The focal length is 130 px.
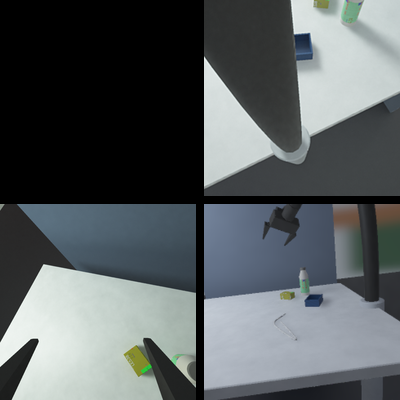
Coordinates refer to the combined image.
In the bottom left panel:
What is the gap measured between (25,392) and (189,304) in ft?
2.01

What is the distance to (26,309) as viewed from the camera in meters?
0.59

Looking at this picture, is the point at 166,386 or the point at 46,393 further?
the point at 46,393

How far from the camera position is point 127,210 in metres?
0.35

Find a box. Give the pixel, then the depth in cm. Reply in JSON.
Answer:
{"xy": [137, 360], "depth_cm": 32.4}

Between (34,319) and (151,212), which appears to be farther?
(34,319)

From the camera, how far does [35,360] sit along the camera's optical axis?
0.48m

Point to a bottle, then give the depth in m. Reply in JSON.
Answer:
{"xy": [186, 365], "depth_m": 0.213}

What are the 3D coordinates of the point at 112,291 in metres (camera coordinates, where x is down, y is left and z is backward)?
(-0.039, -0.053, -0.457)

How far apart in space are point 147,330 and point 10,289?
2.17m

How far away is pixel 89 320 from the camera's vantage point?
451mm

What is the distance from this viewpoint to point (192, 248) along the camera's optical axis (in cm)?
38.1

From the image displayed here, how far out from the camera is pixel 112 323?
415 mm

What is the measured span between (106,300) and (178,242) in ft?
0.94

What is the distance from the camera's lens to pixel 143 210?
1.087 ft

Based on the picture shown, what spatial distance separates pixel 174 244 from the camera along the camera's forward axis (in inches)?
15.42

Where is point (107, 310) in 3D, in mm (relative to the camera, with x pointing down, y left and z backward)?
(31, -35, -437)

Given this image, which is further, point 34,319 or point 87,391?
point 34,319

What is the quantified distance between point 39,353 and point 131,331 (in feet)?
1.18
